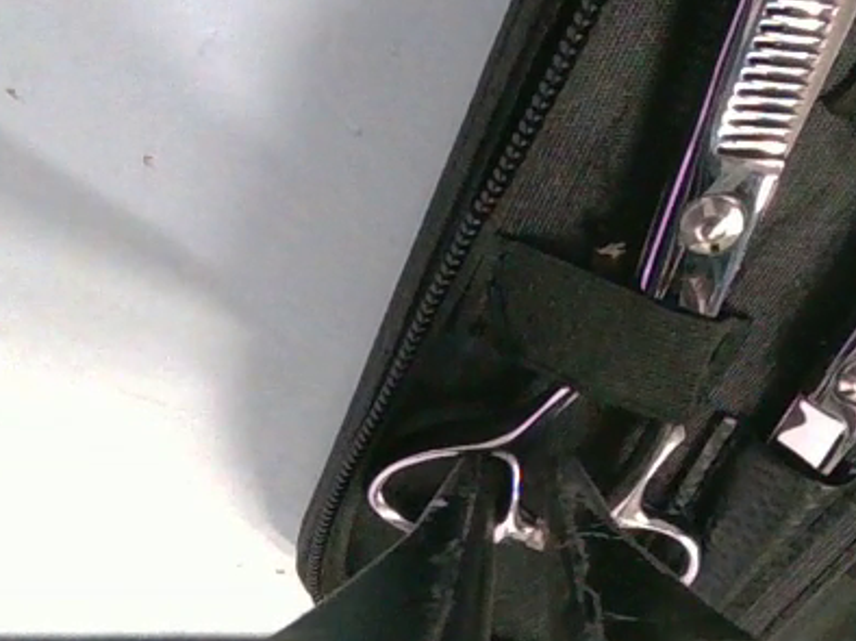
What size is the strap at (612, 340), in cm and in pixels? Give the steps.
Real size ≈ 3.6 cm
Opposite edges: (488, 295), (716, 379)
Size in pixels = √((716 - 488)² + (379 - 295)²) = 243 px
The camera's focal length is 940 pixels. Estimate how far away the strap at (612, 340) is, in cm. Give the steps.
Distance = focal length · real size / size in pixels = 940 · 3.6 / 243 = 13.9 cm
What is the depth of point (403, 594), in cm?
8.8
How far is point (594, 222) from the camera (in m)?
0.127
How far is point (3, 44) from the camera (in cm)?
12.7
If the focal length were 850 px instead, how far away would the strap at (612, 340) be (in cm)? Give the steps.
Distance = focal length · real size / size in pixels = 850 · 3.6 / 243 = 12.6 cm
